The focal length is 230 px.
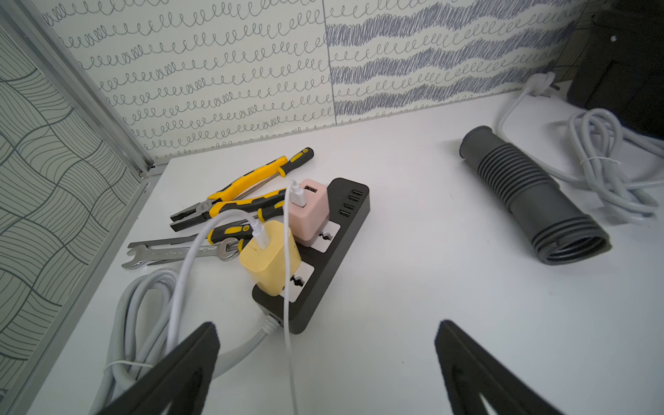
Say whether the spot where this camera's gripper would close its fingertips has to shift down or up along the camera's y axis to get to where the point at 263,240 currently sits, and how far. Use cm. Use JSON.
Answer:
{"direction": "up", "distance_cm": 2.4}

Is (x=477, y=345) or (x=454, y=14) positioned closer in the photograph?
(x=477, y=345)

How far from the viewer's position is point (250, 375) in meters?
0.191

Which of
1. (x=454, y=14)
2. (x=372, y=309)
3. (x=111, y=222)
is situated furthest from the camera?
(x=111, y=222)

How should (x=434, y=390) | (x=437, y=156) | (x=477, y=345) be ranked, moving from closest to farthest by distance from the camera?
(x=477, y=345), (x=434, y=390), (x=437, y=156)

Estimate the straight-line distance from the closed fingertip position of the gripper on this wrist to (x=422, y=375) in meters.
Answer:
0.128

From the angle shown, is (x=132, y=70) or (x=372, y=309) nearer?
(x=372, y=309)

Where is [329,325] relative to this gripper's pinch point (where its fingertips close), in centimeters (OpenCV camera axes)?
(0.2, 5.2, 11.1)

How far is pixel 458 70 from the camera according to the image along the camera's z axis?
0.422 m

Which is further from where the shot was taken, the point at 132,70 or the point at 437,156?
the point at 132,70

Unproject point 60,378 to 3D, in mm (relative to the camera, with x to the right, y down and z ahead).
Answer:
(-240, 148, 208)

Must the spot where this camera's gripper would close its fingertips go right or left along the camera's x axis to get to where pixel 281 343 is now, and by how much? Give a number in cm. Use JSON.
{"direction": "left", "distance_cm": 4.0}

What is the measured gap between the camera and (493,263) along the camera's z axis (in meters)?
0.222

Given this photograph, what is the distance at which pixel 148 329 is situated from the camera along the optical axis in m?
0.212

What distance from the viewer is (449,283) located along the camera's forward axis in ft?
0.708

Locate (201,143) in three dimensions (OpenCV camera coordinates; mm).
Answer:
(-254, -111, 467)

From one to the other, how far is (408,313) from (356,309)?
0.151 feet

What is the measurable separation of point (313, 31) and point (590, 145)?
389 millimetres

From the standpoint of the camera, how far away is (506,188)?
0.803 ft

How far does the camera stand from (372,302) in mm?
214

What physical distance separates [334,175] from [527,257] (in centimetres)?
23.3

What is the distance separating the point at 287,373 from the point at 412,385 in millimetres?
97

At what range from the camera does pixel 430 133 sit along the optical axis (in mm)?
372

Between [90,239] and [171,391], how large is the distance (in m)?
0.439

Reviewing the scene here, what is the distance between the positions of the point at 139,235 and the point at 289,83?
0.316 meters

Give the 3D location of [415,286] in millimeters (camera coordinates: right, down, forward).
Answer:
(82, 74, 218)

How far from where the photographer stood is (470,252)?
0.232m
